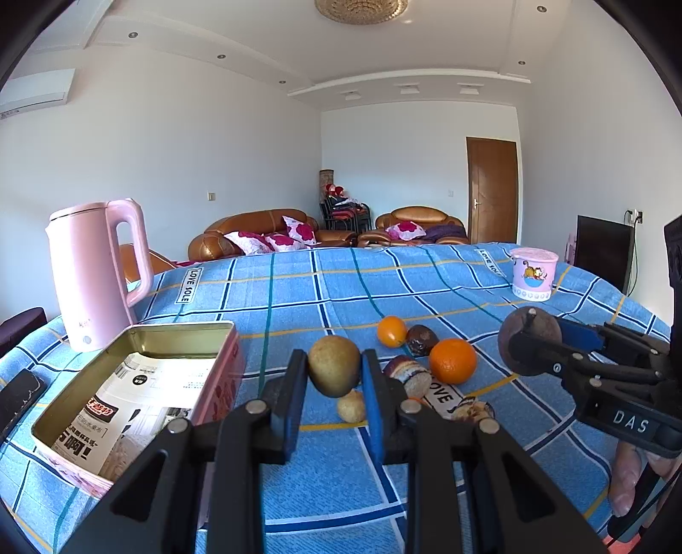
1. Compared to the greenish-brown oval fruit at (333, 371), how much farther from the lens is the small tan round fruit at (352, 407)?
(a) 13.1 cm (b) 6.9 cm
b
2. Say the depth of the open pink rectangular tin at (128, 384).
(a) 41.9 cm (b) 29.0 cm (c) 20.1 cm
c
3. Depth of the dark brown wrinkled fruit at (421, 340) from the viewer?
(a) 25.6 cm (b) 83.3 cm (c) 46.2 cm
a
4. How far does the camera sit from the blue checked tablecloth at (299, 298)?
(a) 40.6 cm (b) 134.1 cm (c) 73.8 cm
a
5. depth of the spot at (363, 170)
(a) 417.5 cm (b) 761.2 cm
a
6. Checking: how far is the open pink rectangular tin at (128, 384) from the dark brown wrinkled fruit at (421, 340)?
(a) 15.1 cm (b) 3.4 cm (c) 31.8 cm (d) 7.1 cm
c
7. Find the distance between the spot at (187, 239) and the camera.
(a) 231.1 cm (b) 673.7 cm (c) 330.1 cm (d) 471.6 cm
a
